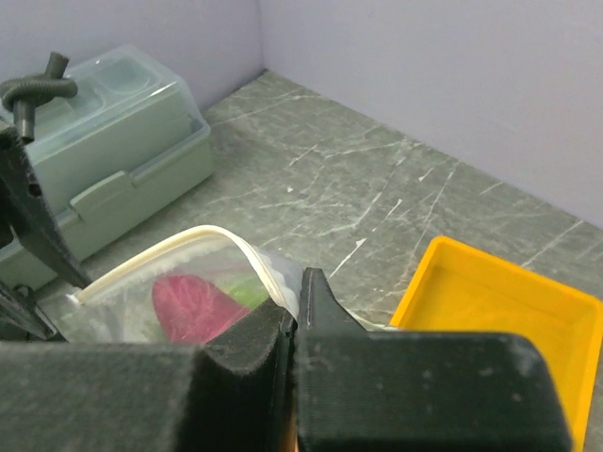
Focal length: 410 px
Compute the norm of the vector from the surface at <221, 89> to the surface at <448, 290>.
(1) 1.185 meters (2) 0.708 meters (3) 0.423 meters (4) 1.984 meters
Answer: 2
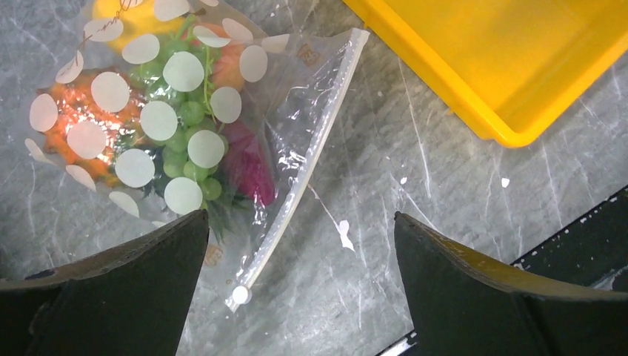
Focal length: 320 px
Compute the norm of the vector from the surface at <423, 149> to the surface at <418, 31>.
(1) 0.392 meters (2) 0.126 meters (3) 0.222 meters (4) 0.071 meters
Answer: 2
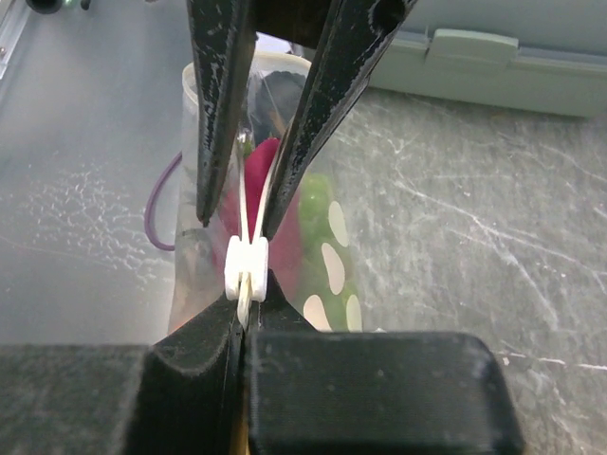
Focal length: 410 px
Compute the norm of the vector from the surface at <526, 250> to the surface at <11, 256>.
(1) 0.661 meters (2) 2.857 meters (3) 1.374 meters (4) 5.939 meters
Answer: 1
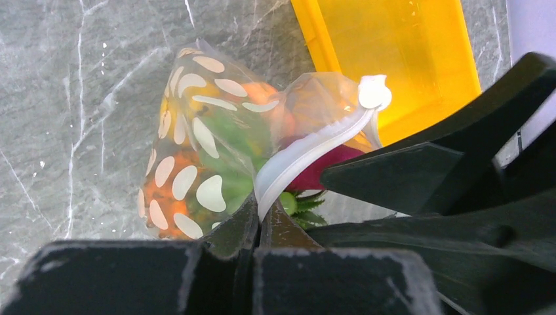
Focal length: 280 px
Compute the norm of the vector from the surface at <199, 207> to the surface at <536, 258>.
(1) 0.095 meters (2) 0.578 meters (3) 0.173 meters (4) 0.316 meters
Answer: 3
